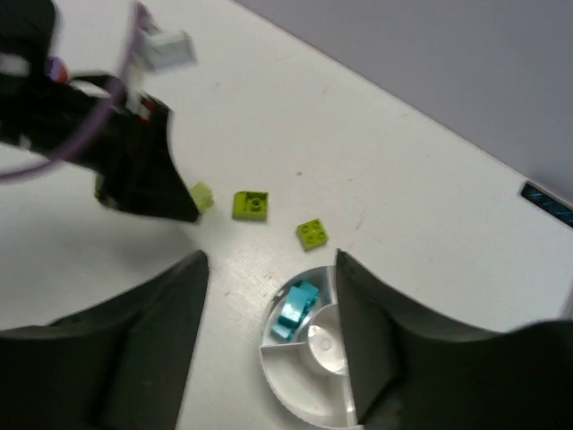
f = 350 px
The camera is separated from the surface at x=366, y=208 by 49.2 cm.
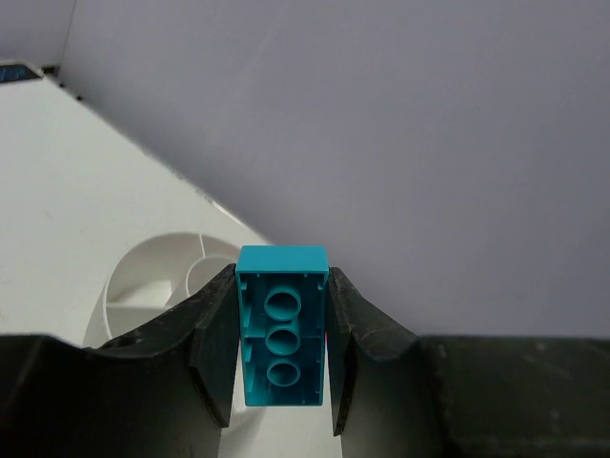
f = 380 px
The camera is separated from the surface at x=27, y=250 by 31.9 cm.
